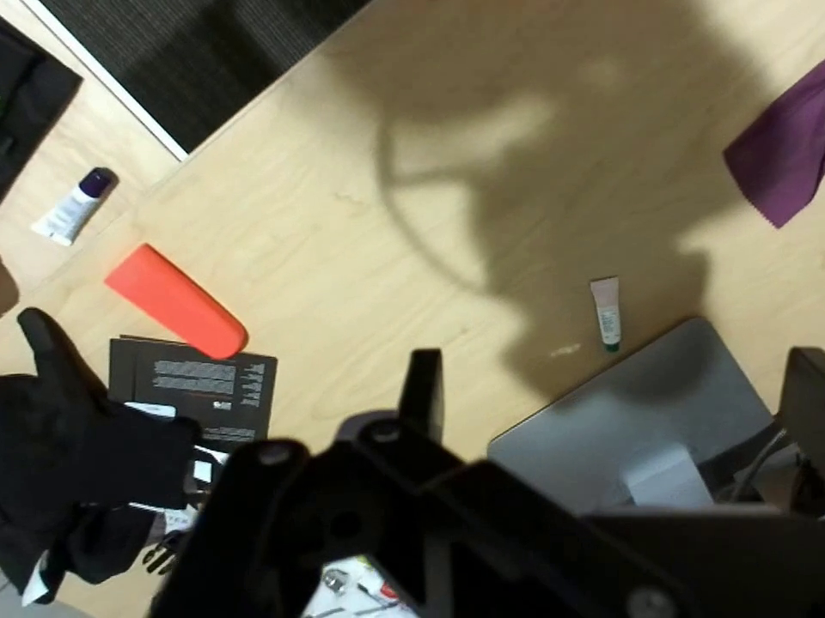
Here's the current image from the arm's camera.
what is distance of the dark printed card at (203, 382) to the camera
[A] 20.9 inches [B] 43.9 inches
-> [A] 20.9 inches
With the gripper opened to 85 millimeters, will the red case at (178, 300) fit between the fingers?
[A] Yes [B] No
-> [A] Yes
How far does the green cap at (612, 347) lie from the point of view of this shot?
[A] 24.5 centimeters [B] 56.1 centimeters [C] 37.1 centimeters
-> [B] 56.1 centimeters
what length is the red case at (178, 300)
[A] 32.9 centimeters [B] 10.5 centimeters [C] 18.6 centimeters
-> [B] 10.5 centimeters
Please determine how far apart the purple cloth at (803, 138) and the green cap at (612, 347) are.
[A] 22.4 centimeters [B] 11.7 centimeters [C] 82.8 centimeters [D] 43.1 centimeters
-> [A] 22.4 centimeters
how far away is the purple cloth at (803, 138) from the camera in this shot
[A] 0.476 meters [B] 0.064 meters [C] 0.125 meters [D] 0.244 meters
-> [A] 0.476 meters
